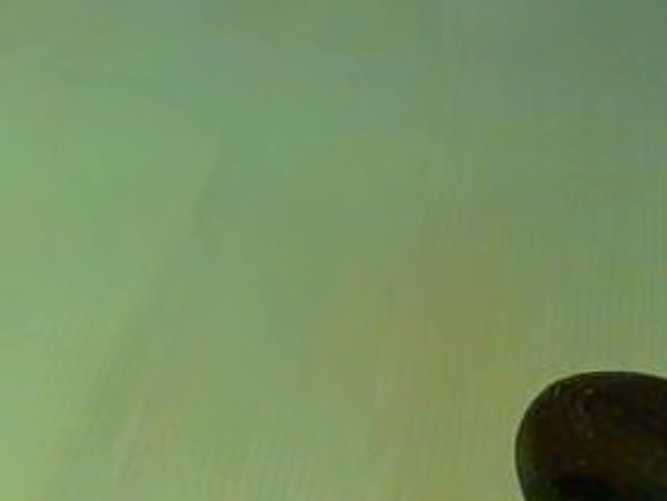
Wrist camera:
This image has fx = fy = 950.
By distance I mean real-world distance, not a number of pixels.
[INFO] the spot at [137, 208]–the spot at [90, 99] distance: 4 cm
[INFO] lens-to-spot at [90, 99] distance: 27 cm
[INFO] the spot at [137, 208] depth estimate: 24 cm
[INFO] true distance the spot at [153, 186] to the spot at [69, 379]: 6 cm
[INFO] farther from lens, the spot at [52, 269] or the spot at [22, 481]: the spot at [52, 269]
